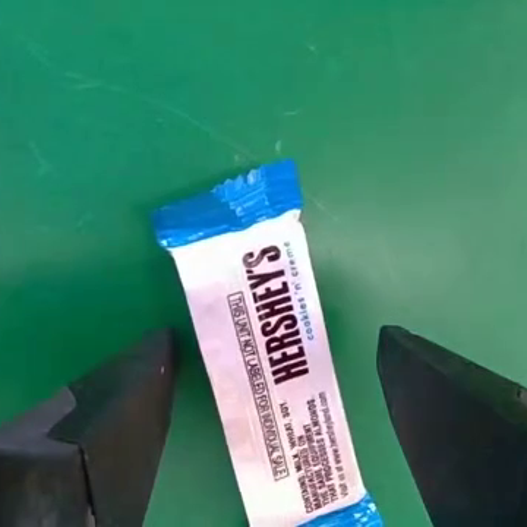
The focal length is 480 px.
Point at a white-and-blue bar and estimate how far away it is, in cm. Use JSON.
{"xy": [270, 368], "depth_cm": 10.3}
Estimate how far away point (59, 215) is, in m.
0.097
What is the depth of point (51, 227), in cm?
9.7
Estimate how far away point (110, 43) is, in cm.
9.6
